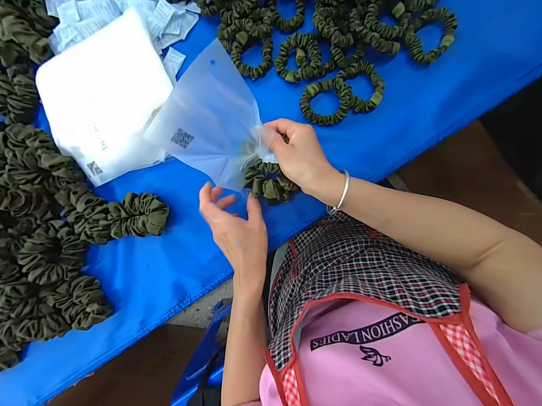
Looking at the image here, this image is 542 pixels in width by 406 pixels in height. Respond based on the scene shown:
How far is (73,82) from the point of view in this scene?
14.74 inches

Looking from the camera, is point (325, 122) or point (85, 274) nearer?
point (325, 122)

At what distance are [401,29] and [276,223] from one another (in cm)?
31.6

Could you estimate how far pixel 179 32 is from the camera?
36.4cm

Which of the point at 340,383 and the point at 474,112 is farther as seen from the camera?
the point at 474,112

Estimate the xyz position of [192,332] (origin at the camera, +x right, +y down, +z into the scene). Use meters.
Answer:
(-0.403, 0.670, 1.186)

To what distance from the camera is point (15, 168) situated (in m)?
0.364

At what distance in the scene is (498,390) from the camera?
15.4 cm

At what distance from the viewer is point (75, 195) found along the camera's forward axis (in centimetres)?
37.8

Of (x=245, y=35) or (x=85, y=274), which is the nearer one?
(x=245, y=35)

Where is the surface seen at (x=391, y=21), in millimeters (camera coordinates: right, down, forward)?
(171, -256, 325)

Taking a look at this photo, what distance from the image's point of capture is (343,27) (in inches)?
12.79

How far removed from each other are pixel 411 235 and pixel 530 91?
29.5 cm

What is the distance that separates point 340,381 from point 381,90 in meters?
0.348

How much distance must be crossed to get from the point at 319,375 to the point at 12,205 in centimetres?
49.4

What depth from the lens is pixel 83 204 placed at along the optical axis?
1.245 feet

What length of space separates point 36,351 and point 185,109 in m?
0.574

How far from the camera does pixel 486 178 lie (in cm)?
49.0

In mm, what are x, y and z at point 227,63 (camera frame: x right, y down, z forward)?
(-48, -156, 256)

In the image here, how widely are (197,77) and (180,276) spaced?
0.999 feet

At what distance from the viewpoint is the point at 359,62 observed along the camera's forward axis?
0.326 meters

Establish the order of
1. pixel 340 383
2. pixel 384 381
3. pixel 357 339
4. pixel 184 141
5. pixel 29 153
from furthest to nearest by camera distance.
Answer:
pixel 29 153 → pixel 184 141 → pixel 357 339 → pixel 340 383 → pixel 384 381

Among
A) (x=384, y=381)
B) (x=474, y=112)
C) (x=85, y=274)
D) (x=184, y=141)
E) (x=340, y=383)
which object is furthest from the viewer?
(x=85, y=274)
